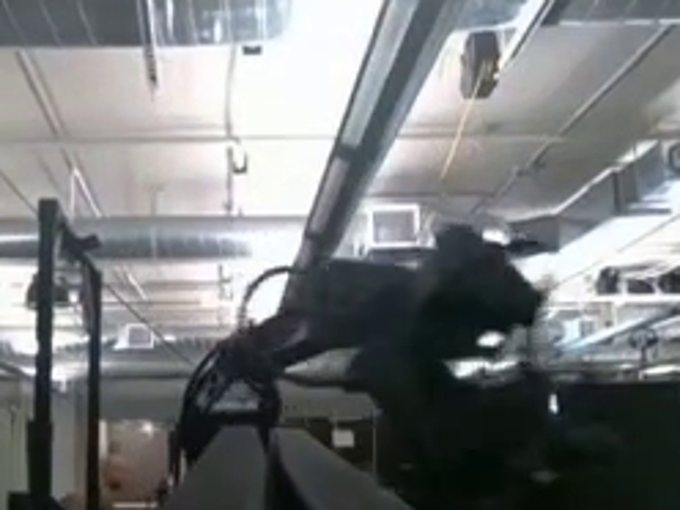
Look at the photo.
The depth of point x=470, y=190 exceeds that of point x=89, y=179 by 2.5 feet.
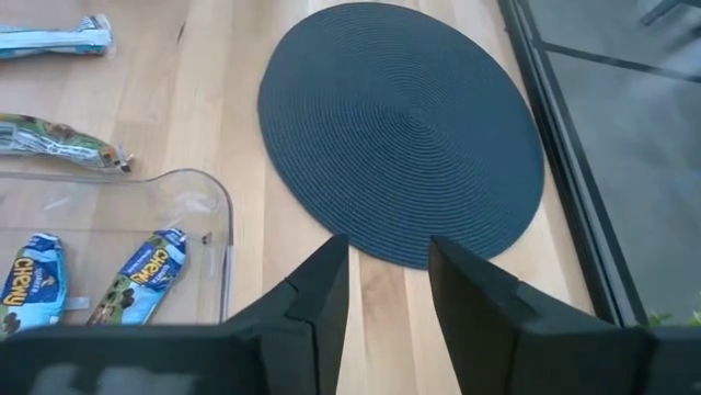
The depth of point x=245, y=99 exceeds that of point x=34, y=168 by 0.3 feet.
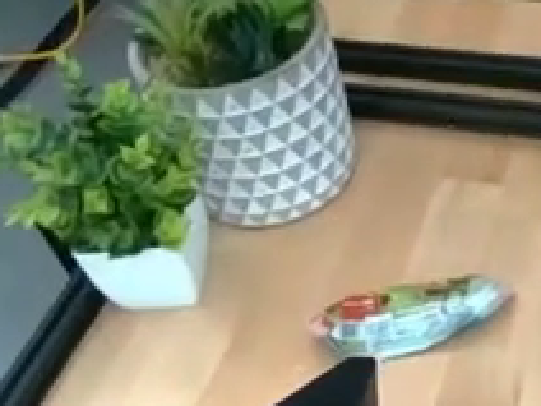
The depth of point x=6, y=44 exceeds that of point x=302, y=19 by 6.9 feet.
